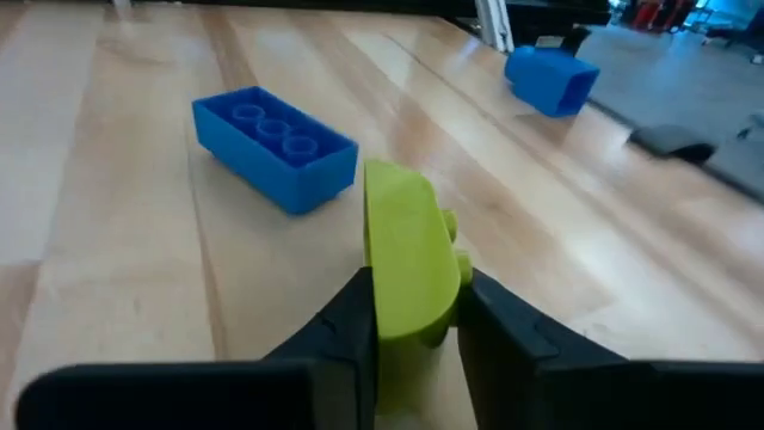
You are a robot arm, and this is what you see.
i need the depth for the blue brick at (x=301, y=174)
Use centimetres. 13.5
Please, the length of the blue brick at (x=301, y=174)? Use centimetres. 6.8
width of the blue brick at (x=301, y=174)? Use centimetres. 3.6
